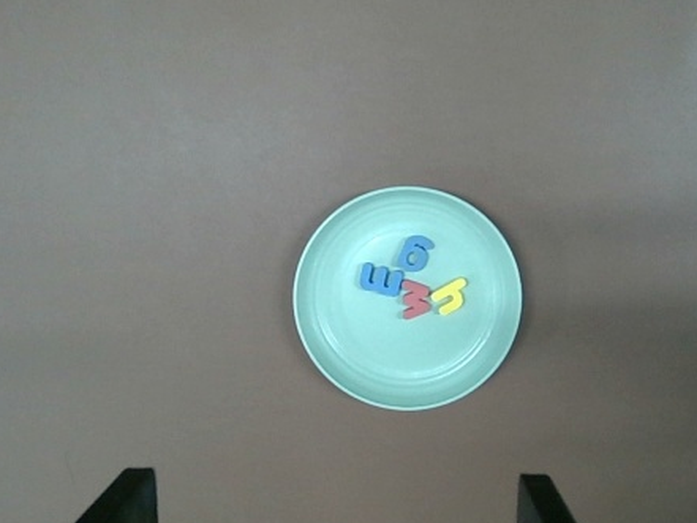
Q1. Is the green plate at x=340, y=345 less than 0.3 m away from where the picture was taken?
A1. No.

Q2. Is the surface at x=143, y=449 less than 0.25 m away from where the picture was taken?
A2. No.

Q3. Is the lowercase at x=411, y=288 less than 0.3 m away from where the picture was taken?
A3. No.

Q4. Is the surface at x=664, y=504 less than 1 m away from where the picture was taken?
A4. Yes.

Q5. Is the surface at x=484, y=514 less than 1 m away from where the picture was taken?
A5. Yes.

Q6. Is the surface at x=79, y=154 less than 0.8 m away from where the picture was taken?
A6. Yes.

